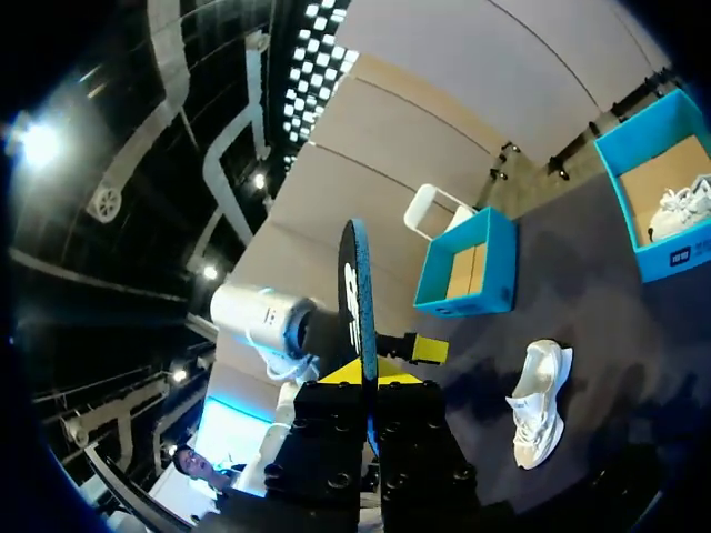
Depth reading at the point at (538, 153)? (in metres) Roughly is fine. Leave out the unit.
1.3
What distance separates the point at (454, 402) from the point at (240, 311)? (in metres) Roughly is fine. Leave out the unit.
0.7
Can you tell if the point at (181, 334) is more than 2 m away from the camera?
yes
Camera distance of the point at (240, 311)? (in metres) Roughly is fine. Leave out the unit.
0.3
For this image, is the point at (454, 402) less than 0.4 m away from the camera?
no
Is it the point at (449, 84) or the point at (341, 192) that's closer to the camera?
point at (449, 84)
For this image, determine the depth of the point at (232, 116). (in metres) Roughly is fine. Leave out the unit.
3.3
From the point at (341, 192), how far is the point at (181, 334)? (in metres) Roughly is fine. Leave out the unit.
6.1
